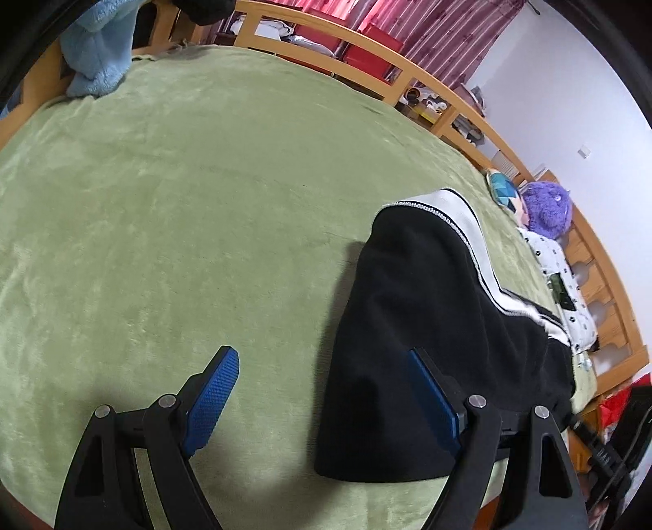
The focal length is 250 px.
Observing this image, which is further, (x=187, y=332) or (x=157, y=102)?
(x=157, y=102)

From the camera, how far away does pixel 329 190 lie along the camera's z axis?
0.304 m

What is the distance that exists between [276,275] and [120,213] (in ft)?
0.513

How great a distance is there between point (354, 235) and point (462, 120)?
2209 mm

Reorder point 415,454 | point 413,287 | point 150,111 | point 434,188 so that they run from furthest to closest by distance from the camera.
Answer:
point 434,188 > point 150,111 > point 413,287 > point 415,454

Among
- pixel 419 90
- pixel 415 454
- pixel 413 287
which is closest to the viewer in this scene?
pixel 415 454

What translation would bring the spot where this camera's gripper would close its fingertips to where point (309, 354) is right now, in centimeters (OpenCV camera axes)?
(-1.0, 1.6, 4.6)

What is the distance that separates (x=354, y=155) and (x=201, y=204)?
0.304 metres

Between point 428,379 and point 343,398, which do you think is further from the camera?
point 343,398

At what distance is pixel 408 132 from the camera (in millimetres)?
715

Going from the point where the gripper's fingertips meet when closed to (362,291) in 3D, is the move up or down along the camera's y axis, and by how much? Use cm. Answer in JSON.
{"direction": "up", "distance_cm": 2.9}

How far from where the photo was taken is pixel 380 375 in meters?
0.154

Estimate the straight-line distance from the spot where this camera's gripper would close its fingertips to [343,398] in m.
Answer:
0.045

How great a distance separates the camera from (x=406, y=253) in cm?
19.8

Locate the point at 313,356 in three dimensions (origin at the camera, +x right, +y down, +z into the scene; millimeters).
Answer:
(-7, 53, 177)

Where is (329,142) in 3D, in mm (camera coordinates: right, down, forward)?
(10, -248, 393)

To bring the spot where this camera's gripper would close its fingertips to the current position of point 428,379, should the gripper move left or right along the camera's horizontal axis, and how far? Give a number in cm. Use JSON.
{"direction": "right", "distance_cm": 4.1}

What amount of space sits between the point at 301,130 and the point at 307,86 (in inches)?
14.37

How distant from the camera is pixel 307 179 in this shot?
297 mm

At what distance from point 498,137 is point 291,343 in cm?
137.0

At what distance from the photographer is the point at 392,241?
20.7 centimetres

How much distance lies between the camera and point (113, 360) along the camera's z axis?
0.109 m

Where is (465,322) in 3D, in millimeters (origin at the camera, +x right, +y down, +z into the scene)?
(121, 33, 188)

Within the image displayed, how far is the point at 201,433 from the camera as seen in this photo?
0.063m

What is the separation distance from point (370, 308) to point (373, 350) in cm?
3.3

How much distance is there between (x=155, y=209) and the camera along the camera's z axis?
17.9 cm
